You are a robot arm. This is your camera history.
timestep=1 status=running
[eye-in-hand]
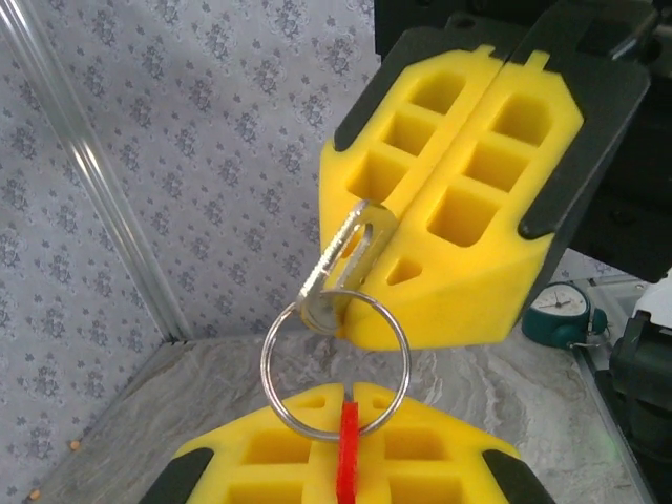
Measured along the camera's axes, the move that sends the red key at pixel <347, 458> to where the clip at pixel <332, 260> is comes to 0 inches to the left, 1 inch up and 0 inches forward.
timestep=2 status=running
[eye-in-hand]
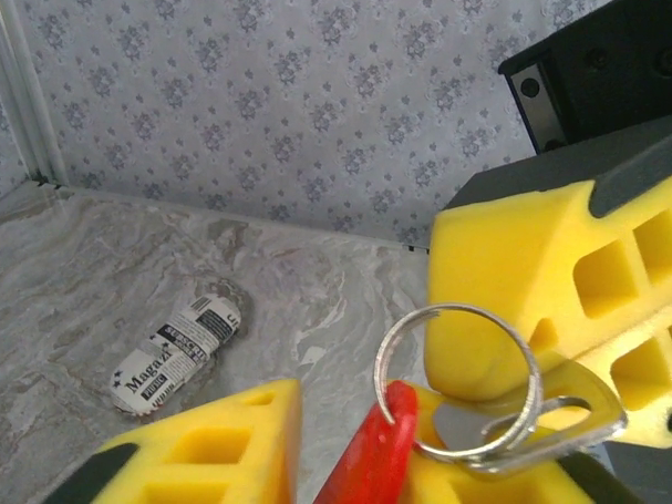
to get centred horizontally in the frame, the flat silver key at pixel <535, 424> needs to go left.
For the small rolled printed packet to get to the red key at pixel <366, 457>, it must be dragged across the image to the right.
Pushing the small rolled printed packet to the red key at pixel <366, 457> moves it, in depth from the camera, closer
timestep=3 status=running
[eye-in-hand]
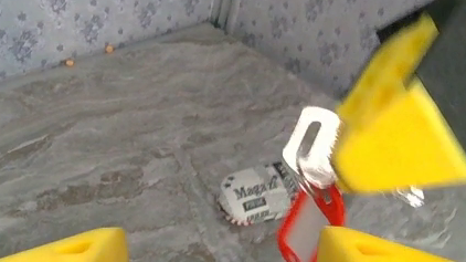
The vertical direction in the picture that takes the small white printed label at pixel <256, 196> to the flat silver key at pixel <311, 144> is up.
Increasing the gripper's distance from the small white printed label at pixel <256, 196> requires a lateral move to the left.
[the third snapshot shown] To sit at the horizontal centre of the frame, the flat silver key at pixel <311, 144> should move left.
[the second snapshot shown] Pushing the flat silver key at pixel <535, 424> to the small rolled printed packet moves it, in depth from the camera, farther
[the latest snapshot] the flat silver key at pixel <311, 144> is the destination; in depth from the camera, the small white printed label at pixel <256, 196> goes closer
